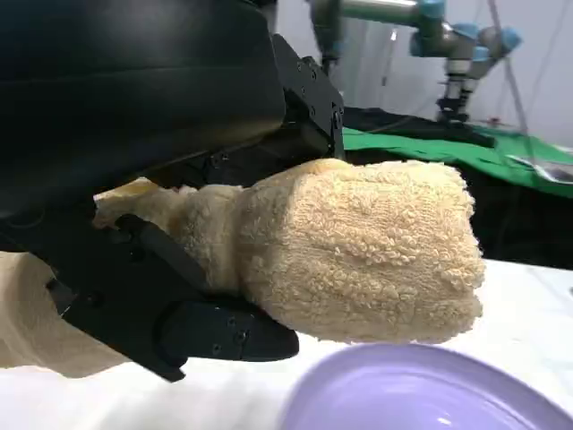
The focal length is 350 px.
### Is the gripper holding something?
Yes, the gripper is holding something.

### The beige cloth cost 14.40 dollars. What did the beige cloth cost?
The beige cloth cost 14.40 dollars.

### I want to know how far the point at 508,300 is from the camera. Report lengths in cm.
41 cm

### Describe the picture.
A black robot gripper holds a folded beige towel above a white surface with a purple dish, with another robot arm and green fabric in the background.

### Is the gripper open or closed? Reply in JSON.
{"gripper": "closed"}

### So how far away from us is the point at 531,216 in this picture (cm)?
73 cm

### How far does the camera sit from the point at 297,262 (cm)?
10 cm

### Of the towel seen at 358,252 and the point at 453,64, which lies nearer to the camera?
the towel seen at 358,252

